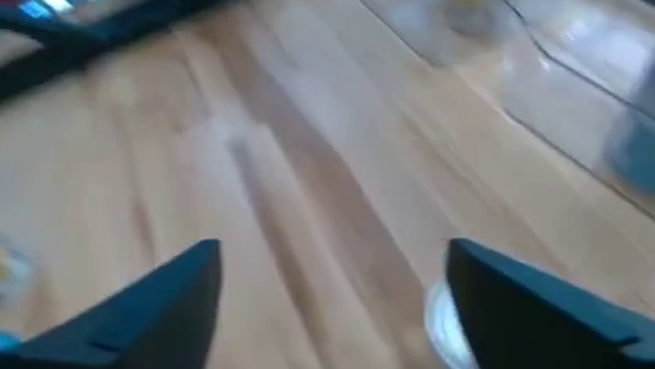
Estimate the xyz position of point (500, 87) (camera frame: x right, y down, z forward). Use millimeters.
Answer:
(152, -86, 410)

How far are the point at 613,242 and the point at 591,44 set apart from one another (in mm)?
199

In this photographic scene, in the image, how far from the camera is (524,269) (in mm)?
90

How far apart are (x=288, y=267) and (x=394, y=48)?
0.829 feet

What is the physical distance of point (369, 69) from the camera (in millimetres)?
453

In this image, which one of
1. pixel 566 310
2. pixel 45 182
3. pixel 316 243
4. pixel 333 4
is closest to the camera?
pixel 566 310

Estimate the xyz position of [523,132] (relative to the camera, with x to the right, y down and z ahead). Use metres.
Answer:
(0.158, -0.043, 0.379)

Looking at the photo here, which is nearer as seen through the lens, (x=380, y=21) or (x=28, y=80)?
(x=380, y=21)

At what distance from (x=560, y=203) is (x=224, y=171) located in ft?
0.900

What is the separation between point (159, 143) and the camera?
0.447 meters

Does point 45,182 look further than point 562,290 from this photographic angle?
Yes

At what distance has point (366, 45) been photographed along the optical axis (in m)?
0.474

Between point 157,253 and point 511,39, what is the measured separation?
380 mm

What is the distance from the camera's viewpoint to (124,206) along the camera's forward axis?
0.408 meters

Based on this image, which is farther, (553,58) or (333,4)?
(333,4)

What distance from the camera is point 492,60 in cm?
43.0

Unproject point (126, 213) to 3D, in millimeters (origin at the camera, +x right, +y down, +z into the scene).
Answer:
(-184, 26, 404)

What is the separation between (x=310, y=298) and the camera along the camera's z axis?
0.330 m

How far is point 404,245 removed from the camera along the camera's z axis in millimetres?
341

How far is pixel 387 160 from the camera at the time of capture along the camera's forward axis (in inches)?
15.24

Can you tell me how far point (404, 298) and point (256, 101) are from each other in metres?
0.247

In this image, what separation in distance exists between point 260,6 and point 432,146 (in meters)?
0.301

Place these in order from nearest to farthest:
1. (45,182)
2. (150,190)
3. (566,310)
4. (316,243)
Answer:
(566,310), (316,243), (150,190), (45,182)
